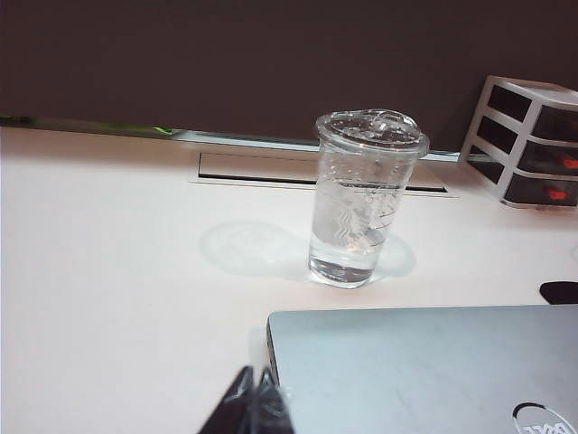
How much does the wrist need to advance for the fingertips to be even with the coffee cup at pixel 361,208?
approximately 0.236 metres
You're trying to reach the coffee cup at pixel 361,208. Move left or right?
right
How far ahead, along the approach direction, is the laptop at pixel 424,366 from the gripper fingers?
approximately 0.137 metres
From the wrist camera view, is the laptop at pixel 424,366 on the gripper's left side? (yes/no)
no
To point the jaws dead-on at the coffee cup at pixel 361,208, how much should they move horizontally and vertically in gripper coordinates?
right: 0.061 metres / down: 0.078 metres
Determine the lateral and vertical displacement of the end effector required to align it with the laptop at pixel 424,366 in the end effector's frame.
right: 0.097 metres / down: 0.150 metres
